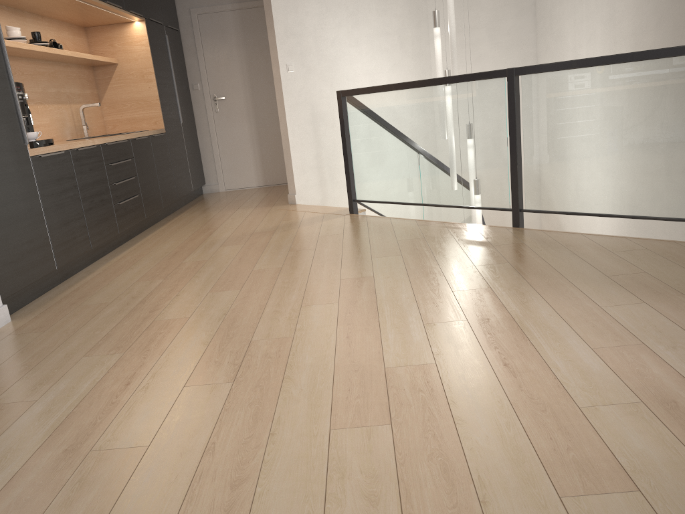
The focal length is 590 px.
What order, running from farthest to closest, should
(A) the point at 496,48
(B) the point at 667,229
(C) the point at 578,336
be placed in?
(A) the point at 496,48 → (B) the point at 667,229 → (C) the point at 578,336

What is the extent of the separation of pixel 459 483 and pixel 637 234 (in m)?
4.03

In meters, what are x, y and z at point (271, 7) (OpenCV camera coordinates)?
(-0.64, -2.24, 5.34)

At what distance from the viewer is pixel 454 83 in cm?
397

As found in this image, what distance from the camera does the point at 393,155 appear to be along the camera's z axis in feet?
14.8

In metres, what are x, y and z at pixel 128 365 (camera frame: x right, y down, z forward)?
(-0.85, 0.43, 2.37)

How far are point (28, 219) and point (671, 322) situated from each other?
3.28 metres

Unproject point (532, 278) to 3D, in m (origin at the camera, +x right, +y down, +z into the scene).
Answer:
(0.91, 0.10, 2.85)

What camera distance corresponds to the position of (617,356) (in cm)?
198

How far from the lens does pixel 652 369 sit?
1873 mm

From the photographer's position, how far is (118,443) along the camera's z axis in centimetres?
179

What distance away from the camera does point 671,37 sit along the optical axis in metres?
4.01

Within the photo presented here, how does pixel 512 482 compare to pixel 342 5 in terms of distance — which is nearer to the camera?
pixel 512 482

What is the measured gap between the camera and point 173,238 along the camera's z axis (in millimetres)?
4795

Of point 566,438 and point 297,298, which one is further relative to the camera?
point 297,298

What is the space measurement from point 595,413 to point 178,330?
1.78 m

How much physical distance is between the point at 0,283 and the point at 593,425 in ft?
9.45

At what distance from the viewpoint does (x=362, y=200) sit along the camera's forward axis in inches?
192

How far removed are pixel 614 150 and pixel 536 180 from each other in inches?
20.0

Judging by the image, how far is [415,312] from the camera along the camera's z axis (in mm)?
2580

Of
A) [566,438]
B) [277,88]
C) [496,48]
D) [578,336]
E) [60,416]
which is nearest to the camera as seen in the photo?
[566,438]

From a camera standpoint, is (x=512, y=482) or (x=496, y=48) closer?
(x=512, y=482)

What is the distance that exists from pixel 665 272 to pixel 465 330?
1.10 meters
